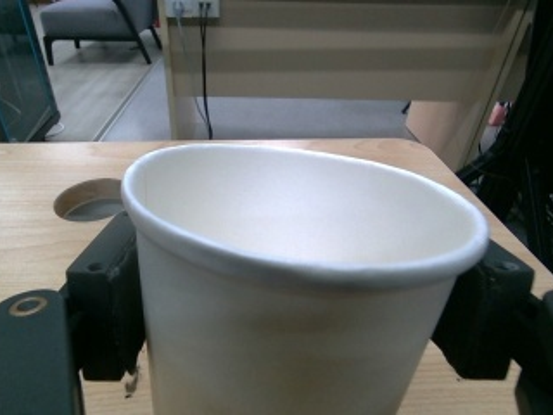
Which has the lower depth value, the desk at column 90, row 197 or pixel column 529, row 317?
pixel column 529, row 317
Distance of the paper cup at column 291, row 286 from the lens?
It's about 5.0 cm away.
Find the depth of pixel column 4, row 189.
It's about 23.7 cm away.
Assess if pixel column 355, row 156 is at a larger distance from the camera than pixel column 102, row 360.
yes
